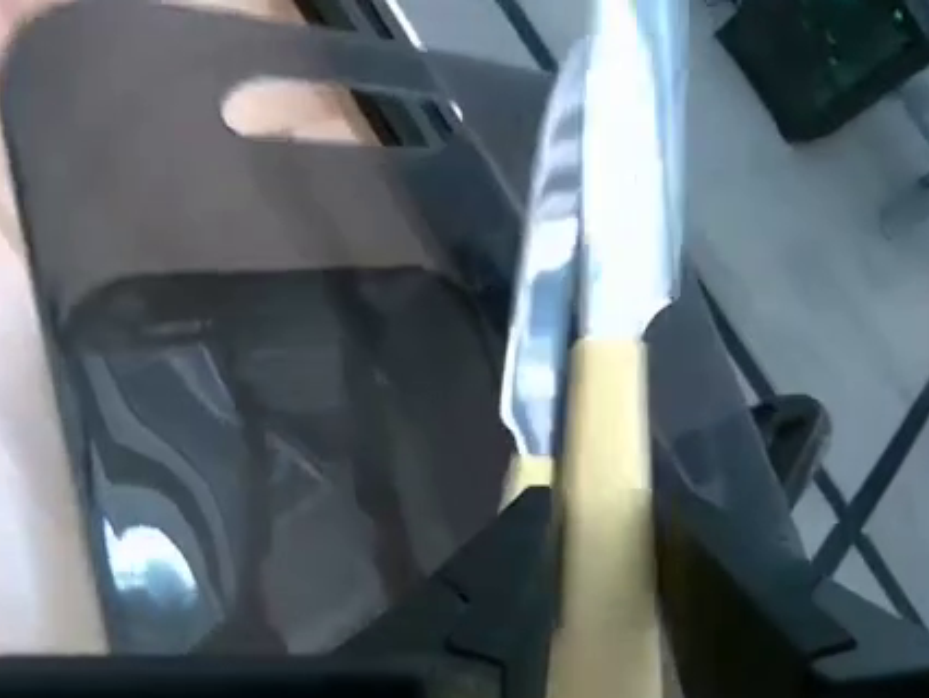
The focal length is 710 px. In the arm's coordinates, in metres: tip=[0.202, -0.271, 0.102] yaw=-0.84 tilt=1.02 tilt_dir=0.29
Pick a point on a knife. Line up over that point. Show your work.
Knife: pixel (598, 328)
Where the gripper would land: (358, 627)
Error right in the picture ≈ -0.014 m (as if seen from straight overhead; perspective puts the point's pixel right of the landing spot)
Error up in the picture ≈ 0.022 m
Picture right, in the arm's axes = (cos(yaw), sin(yaw)) = (cos(-0.84), sin(-0.84)) = (0.667, -0.745)
Picture up, in the arm's axes = (-sin(yaw), cos(yaw)) = (0.745, 0.667)
Move = error right × picture right + error up × picture up = -0.014 × (0.667, -0.745) + 0.022 × (0.745, 0.667) = (0.007, 0.025) m
New position = tip + move = (0.202, -0.271) + (0.007, 0.025) = (0.209, -0.246) m
Distance to move = √(0.007² + 0.025²) = 0.026 m
Lined up to begin with (within 0.02 m)? 0.026 ≥ 0.02, so no
